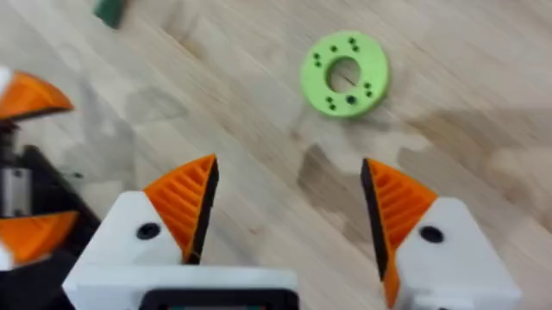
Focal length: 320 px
**How wide do my fingers need to spread to hold the round lime-green plastic disc? Reply in plain English.**
Around 3.5 inches, I'd say.

